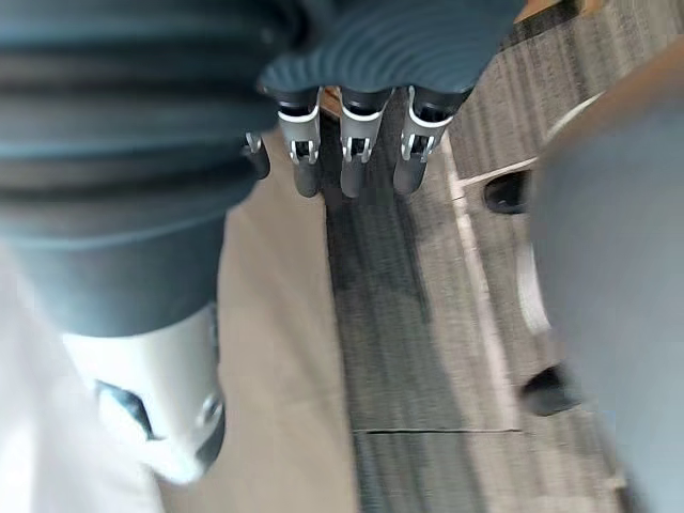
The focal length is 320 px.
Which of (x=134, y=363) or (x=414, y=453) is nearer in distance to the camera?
(x=134, y=363)

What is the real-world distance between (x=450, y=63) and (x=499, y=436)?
66.7 cm

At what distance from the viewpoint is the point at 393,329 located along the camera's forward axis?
24.69 inches

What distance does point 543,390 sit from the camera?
520 millimetres

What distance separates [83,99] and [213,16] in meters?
0.021

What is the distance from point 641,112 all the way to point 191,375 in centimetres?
15.2

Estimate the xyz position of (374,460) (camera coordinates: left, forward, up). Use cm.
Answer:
(-8.7, 67.6, -40.0)

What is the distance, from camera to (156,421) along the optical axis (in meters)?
0.074

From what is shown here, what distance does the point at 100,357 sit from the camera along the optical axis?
64 millimetres

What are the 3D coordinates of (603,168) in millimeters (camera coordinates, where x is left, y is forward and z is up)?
(-91, 108, 34)

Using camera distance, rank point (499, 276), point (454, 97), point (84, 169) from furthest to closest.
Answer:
point (499, 276), point (454, 97), point (84, 169)

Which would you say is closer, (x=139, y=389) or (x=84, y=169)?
(x=84, y=169)

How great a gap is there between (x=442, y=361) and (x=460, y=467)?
207 mm

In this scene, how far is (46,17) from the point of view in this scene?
37 millimetres

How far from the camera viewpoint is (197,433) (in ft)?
0.266

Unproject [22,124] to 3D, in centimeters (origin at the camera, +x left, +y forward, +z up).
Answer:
(4.1, 4.2, 1.9)

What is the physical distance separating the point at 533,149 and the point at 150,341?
24.23 inches

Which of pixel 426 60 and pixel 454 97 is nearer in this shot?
pixel 426 60

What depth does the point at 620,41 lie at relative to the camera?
462mm

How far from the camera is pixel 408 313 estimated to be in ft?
2.011

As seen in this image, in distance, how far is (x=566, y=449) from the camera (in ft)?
1.760

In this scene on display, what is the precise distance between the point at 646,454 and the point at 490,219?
499 mm

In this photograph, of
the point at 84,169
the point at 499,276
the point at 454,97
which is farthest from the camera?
the point at 499,276
